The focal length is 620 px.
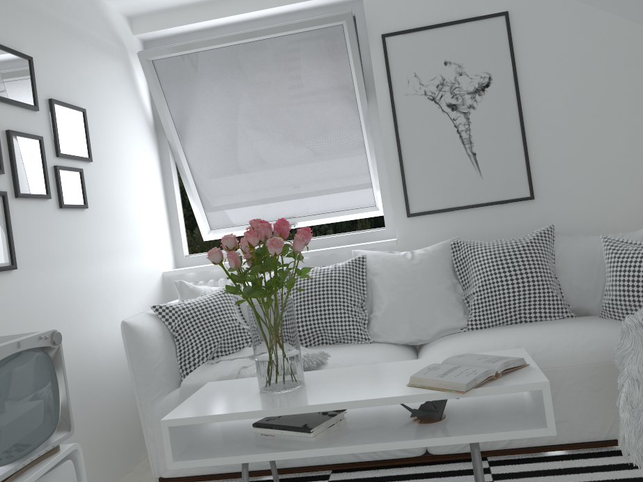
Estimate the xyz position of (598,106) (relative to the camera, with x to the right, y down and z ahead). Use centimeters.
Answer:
(154, -75, 339)

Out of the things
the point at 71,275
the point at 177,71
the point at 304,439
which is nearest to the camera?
the point at 304,439

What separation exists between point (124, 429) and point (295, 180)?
6.04ft

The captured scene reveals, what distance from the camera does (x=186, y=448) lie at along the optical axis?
210cm

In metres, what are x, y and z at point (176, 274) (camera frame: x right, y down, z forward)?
(-0.88, 0.20, 3.76)

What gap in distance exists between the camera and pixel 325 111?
381 centimetres

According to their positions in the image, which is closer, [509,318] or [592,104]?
[509,318]

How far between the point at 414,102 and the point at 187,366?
192cm

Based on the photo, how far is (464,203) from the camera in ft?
11.6

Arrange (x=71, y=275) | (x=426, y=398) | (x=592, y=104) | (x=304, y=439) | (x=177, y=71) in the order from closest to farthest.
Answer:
(x=426, y=398), (x=304, y=439), (x=71, y=275), (x=592, y=104), (x=177, y=71)

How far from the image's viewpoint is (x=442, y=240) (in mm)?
3565

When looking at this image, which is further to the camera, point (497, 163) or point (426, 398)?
point (497, 163)

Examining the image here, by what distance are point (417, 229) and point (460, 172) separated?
410 mm

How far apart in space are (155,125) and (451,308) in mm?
2214

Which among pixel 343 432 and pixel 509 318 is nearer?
pixel 343 432

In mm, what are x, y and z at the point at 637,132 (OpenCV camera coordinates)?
(1746, -598, 3367)

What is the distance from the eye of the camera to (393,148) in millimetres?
3586

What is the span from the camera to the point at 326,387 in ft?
6.86

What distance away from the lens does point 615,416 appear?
2426mm

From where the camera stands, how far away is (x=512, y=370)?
6.42 feet

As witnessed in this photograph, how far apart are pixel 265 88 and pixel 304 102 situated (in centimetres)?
26

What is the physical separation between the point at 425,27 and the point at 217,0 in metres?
1.25

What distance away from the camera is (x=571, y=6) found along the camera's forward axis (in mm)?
3393
